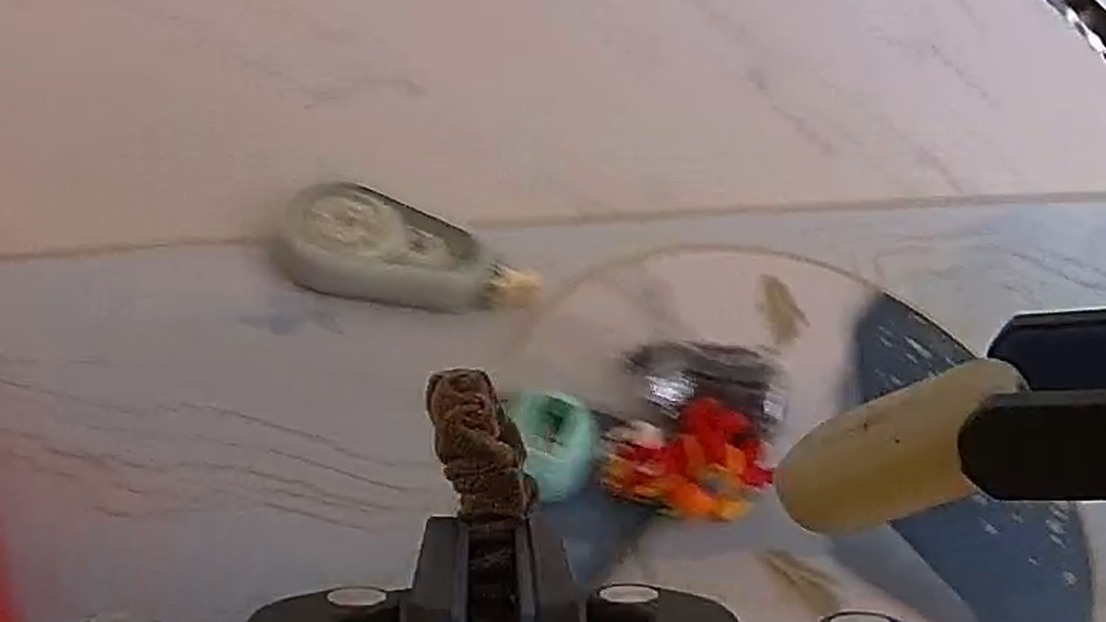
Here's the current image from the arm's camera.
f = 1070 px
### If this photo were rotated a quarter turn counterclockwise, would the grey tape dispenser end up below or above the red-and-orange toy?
Below.

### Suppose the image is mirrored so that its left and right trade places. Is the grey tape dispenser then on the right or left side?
Right.

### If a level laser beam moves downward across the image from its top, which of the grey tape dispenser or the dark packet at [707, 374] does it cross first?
The grey tape dispenser.

